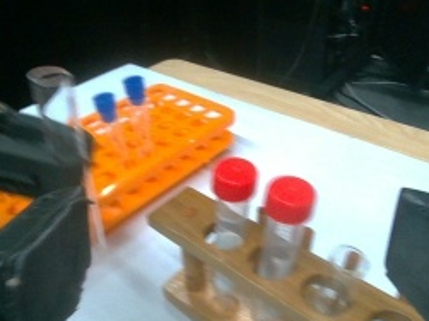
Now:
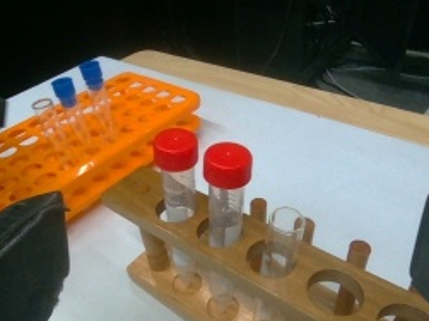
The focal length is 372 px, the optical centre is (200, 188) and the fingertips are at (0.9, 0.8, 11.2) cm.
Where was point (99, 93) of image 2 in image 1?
[140, 107]
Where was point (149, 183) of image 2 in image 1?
[195, 206]
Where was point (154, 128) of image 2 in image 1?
[190, 143]
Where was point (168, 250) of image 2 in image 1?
[207, 271]
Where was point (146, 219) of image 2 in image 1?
[192, 242]
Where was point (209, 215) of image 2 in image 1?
[262, 246]
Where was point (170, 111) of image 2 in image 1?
[204, 126]
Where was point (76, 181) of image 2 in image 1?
[111, 194]
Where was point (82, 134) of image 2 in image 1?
[119, 145]
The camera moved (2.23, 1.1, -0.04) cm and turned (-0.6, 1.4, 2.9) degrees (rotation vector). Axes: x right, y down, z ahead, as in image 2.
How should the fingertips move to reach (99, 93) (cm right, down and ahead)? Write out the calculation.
In image 1: (140, 107)
Lens distortion: small
Corrected for the turn = (140, 107) rotated by (0.6, -1.4, -2.9) degrees = (126, 106)
Disparity in x = 126 - 99 = 27 px
Pixels from centre = 126 - 200 = -74 px
Depth = (focal length * move right - pixels from centre * move ahead) / disparity = (372 * 2.23 - (-74) * (-0.04)) / 27 = (829.56 - 2.96) / 27 = 826.6 / 27 = 30.6 cm
Right of the camera = (x - centre x) * depth / focal length = (99 - 200) * 30.6 / 372 = -8.3 cm
Down from the camera = (y - centre y) * depth / focal length = (93 - 188) * 30.6 / 372 = -7.8 cm
Offset = (right, down, depth) - fingertips = (-8.3, -7.8, 30.6) - (0.9, 0.8, 11.2) = (-9.2, -8.6, 19.4) cm
Between the fingers? no
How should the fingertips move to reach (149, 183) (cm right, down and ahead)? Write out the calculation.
In image 1: (195, 206)
Lens distortion: small
Corrected for the turn = (195, 206) rotated by (0.6, -1.4, -2.9) degrees = (187, 203)
Disparity in x = 187 - 149 = 38 px
Pixels from centre = 187 - 200 = -13 px
Depth = (focal length * move right - pixels from centre * move ahead) / disparity = (372 * 2.23 - (-13) * (-0.04)) / 38 = (829.56 - 0.52) / 38 = 829.04 / 38 = 21.8 cm
Right of the camera = (x - centre x) * depth / focal length = (149 - 200) * 21.8 / 372 = -3.0 cm
Down from the camera = (y - centre y) * depth / focal length = (183 - 188) * 21.8 / 372 = -0.3 cm
Offset = (right, down, depth) - fingertips = (-3.0, -0.3, 21.8) - (0.9, 0.8, 11.2) = (-3.9, -1.1, 10.6) cm
Between the fingers? no
